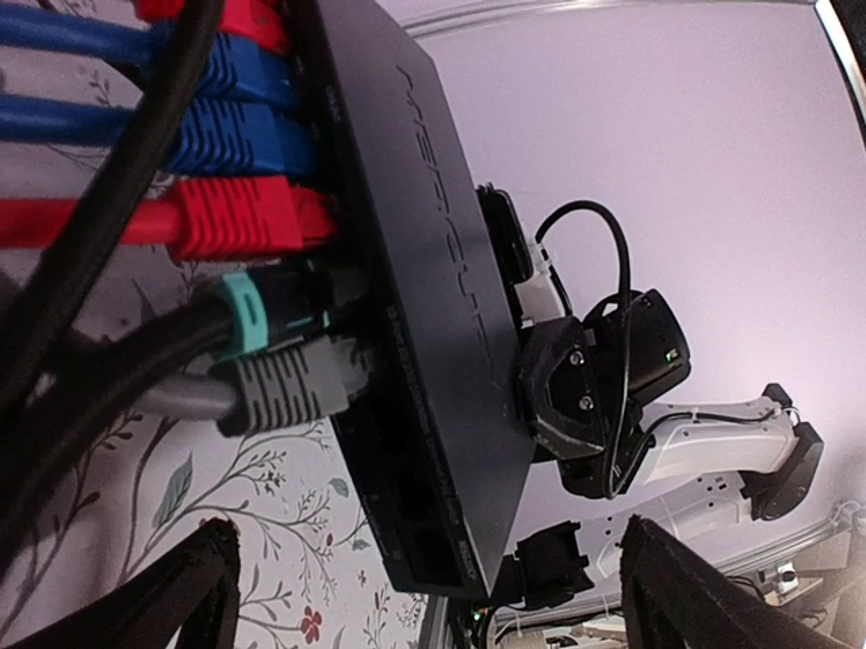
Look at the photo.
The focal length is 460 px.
In the end effector frame, what up/down move lines me up with the red plug at 209,219 (centimetres)? Count up as positive.
=> 7.4
gripper to the red plug at 209,219: go left or go right?
=> left
